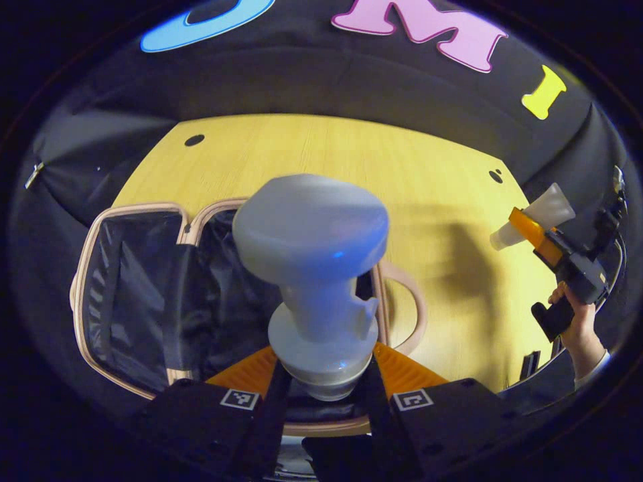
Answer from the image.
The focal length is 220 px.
Prompt: What depth would a depth sensor at the camera report for the surface at 431,323?
Response: The distance between the lens and the surface at 431,323 is 275mm.

Prompt: At what distance from the camera does the surface at 278,342 appear?
Response: In camera coordinates, the surface at 278,342 has a depth of 86mm.

Prompt: How far does the camera sit from the surface at 322,146?
Response: Relative to the camera, the surface at 322,146 sits at a depth of 439mm.

Prompt: does the surface at 331,292 sit closer to the lens than the surface at 411,228 does
Response: Yes

Prompt: Give me the range from the camera to the surface at 287,141.
Response: The surface at 287,141 has a depth from the camera of 440mm.

Prompt: Report the depth value at the surface at 385,158.
Response: Judging by eye, the surface at 385,158 is 438mm from the camera.

